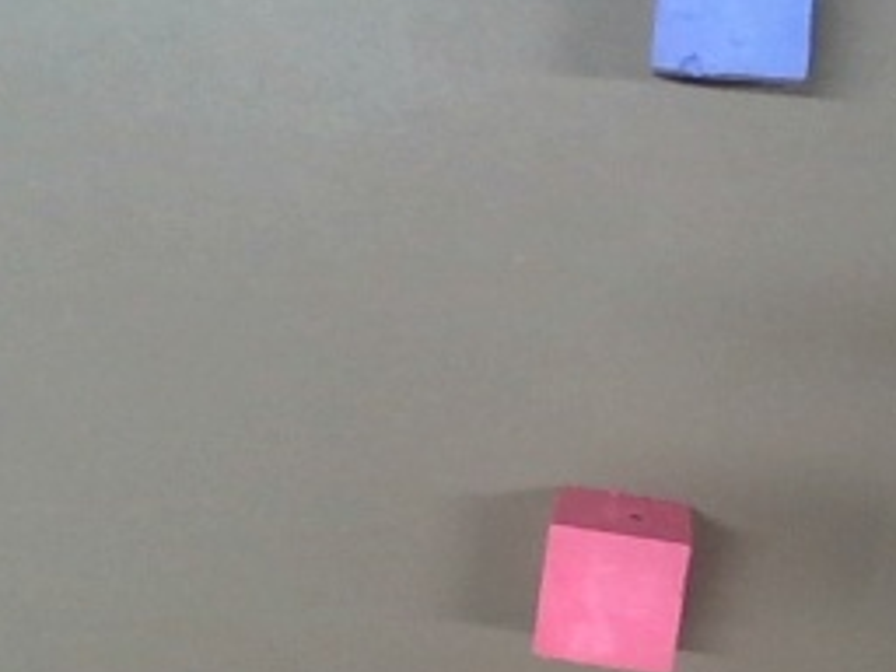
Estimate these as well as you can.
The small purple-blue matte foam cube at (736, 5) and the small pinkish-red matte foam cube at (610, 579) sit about 240 mm from each other.
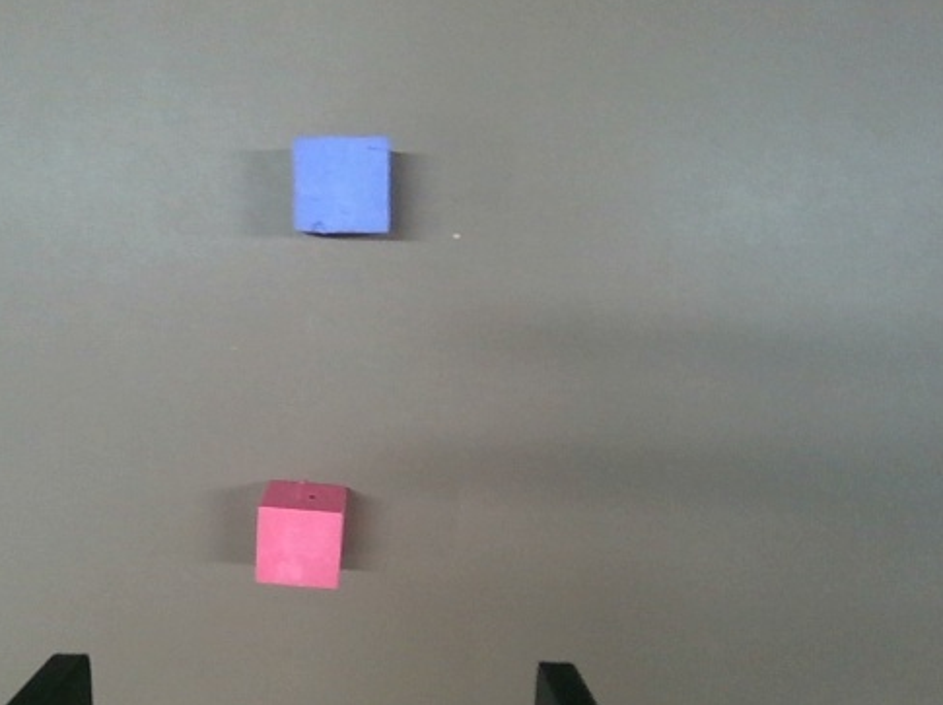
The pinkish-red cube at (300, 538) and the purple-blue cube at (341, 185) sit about 244 mm from each other.
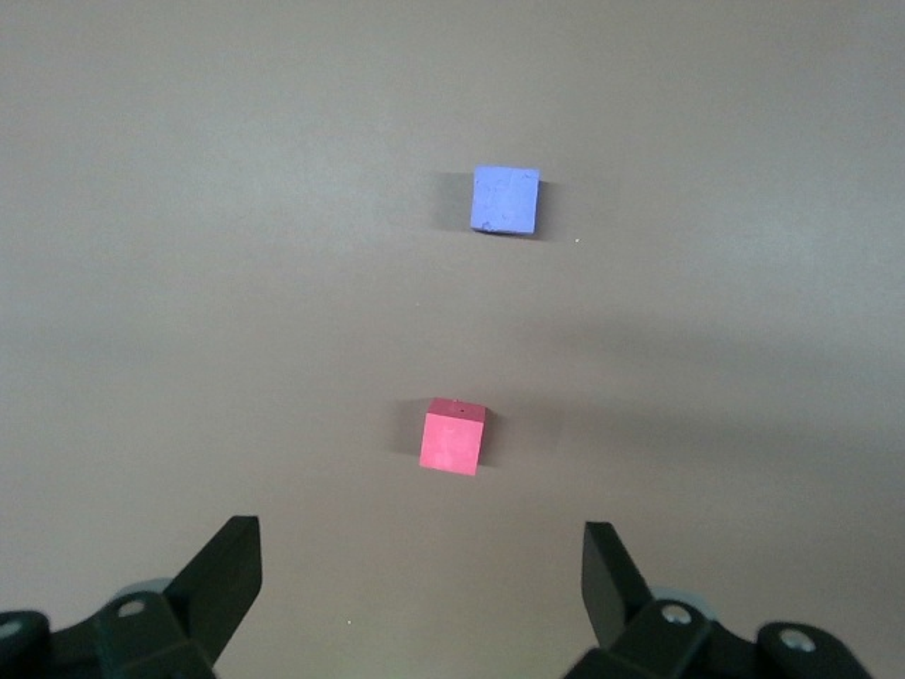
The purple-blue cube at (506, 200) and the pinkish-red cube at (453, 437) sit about 243 mm from each other.
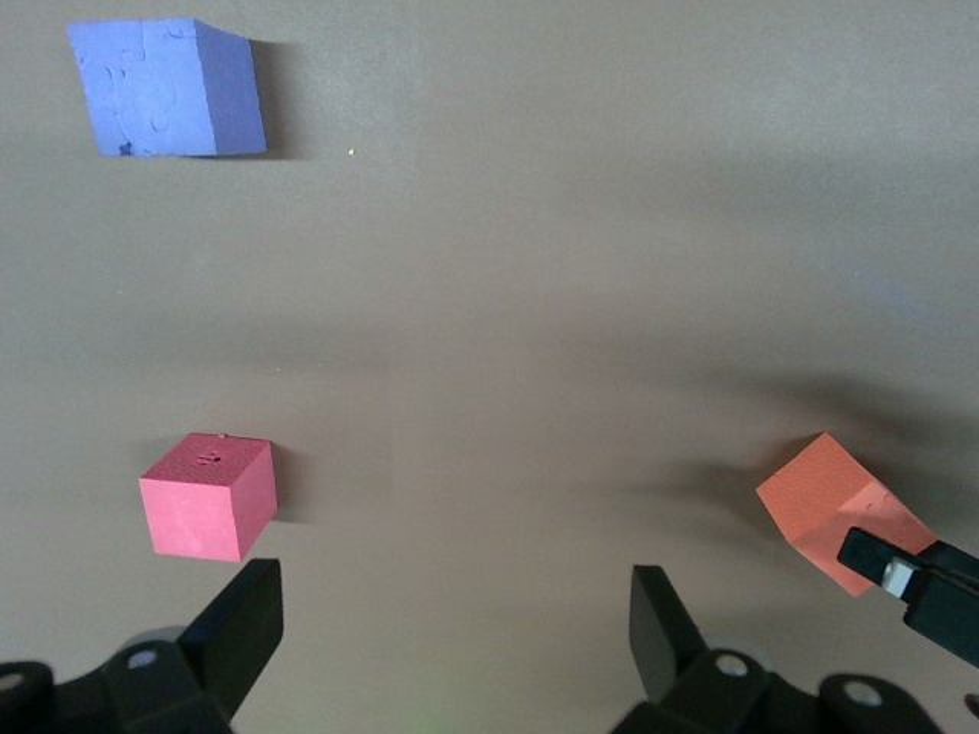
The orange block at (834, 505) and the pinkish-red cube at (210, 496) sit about 375 mm from each other.
